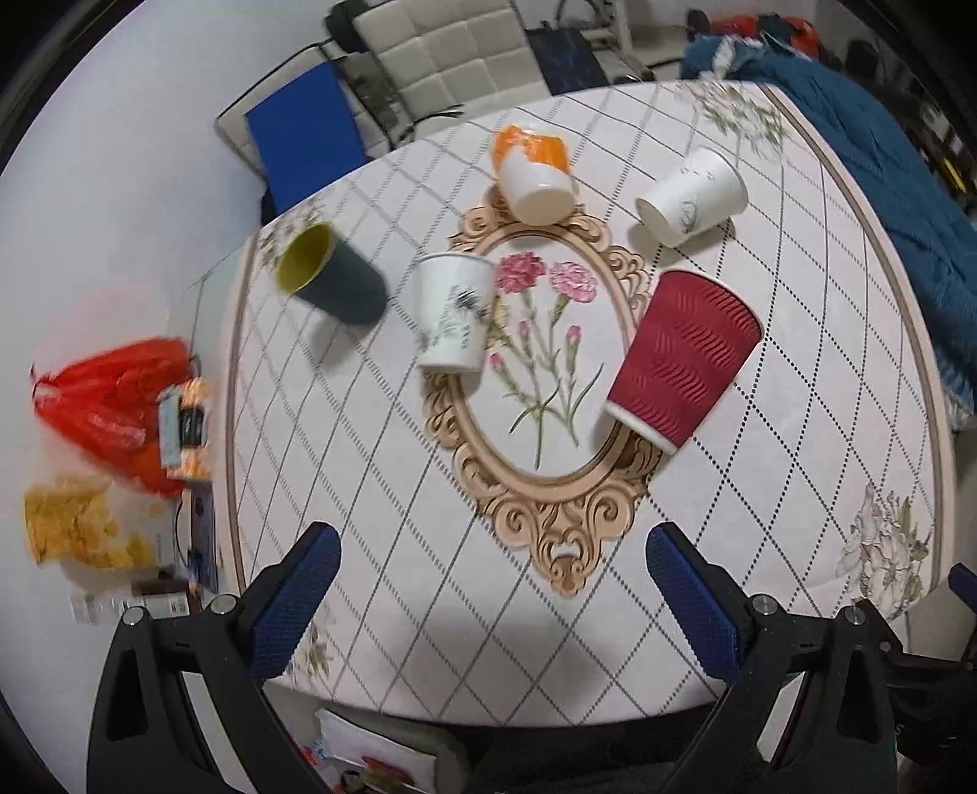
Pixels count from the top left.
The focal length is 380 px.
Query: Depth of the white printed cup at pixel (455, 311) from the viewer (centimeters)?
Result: Roughly 27.4 cm from the viewpoint.
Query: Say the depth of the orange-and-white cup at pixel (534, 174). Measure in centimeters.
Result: I'd estimate 26.8 cm.
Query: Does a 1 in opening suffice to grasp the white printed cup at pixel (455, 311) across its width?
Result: no
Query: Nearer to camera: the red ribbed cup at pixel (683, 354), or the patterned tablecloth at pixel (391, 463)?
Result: It's the red ribbed cup.
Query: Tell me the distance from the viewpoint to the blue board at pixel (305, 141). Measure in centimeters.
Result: 69.7 cm, roughly.
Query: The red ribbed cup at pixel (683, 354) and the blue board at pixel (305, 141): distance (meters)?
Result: Close to 1.034 m.
